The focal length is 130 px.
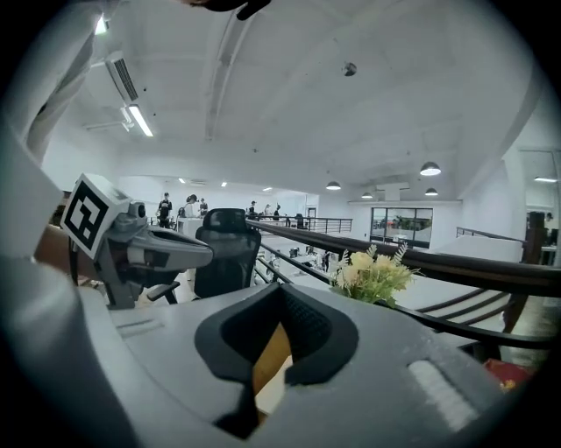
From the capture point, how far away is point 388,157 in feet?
10.613

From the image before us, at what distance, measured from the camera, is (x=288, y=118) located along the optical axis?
2.680 meters

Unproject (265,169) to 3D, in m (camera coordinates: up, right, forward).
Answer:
(1.650, -0.460, 3.972)

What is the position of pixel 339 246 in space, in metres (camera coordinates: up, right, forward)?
(-0.105, 0.261, 0.553)

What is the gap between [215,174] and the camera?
351.6 cm

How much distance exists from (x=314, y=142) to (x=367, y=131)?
146.3 centimetres

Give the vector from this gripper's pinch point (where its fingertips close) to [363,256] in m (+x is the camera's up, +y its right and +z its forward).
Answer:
(-0.008, 0.153, 0.103)

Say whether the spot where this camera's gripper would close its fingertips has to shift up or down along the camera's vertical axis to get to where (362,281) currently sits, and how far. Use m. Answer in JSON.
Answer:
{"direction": "down", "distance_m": 0.051}

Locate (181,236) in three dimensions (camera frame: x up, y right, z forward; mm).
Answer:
(-20, -141, 165)

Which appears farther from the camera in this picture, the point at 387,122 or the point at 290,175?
the point at 290,175

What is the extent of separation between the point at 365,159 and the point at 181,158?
5.558 metres

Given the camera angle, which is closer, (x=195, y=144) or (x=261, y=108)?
(x=261, y=108)

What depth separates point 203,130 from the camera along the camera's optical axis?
9.227 ft

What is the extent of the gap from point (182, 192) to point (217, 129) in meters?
2.054

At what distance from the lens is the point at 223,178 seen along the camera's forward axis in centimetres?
362.8

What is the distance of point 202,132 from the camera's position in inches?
112.76

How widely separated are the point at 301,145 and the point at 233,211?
3.671 m

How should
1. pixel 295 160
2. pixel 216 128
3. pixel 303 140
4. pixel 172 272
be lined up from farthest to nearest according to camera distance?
pixel 295 160 > pixel 303 140 > pixel 216 128 > pixel 172 272

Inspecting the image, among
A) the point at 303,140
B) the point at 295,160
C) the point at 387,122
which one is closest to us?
the point at 387,122

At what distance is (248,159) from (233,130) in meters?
0.930

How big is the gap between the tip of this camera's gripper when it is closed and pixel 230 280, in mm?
889

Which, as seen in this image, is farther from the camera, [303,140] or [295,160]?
[295,160]

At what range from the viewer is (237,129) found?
9.921 feet

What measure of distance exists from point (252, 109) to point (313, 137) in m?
1.748

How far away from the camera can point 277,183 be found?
165.75 inches

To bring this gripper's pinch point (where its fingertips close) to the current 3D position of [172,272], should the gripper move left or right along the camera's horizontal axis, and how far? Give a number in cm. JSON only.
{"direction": "left", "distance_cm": 13.5}

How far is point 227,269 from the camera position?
877 millimetres
